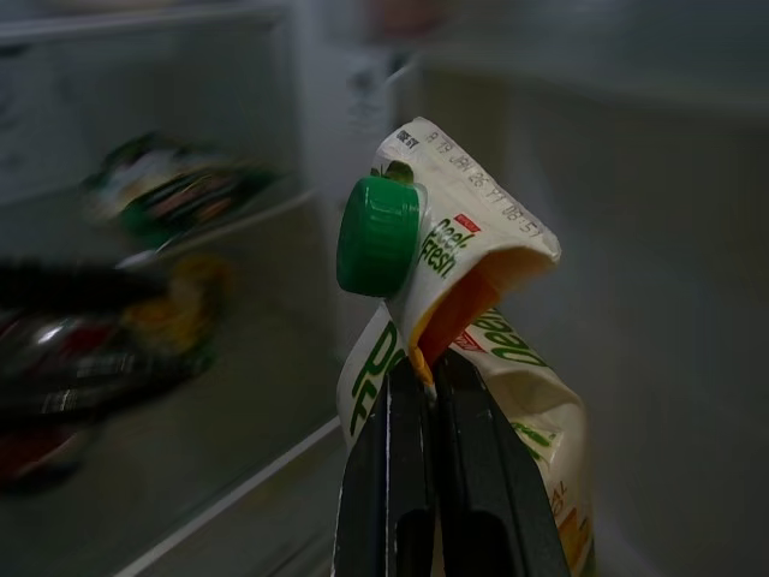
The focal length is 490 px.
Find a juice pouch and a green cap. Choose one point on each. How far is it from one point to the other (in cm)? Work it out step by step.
Juice pouch: pixel (436, 241), depth ≈ 9.4 cm
Green cap: pixel (380, 221), depth ≈ 9.6 cm
Gap in the image plane ≈ 1.2 cm
Depth gap = 9.6 − 9.4 = 0.2 cm
Distance = √(gap in the image plane² + depth gap²) = √(1.2² + 0.2²) = 1.2 cm
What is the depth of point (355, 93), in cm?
35.5
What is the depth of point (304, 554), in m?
0.476
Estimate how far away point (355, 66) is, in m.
0.343
